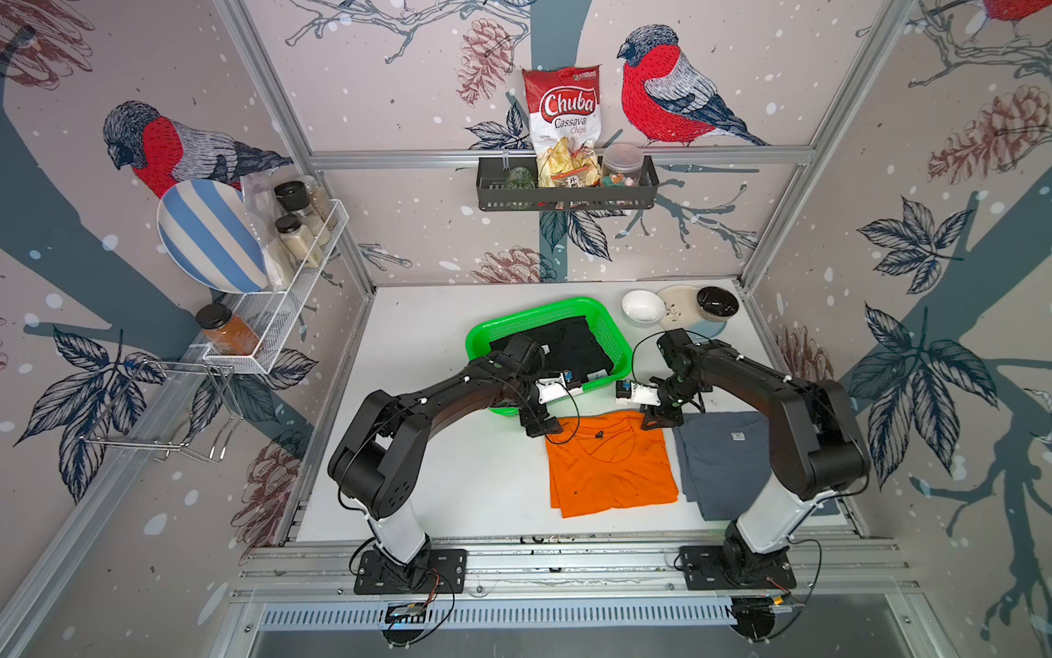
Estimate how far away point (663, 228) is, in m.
1.170
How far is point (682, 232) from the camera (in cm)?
118.4
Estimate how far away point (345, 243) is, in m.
1.120
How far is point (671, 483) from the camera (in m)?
0.837
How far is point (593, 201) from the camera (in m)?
0.918
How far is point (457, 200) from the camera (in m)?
1.062
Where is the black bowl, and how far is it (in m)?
(715, 304), 1.130 m
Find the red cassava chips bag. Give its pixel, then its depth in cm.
(567, 154), 84.0 cm
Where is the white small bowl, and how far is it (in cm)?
(643, 306), 113.0 cm
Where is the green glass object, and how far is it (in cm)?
(520, 176), 91.6 cm
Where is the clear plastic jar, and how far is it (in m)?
(623, 161), 0.839 m
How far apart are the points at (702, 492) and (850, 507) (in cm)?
33.9
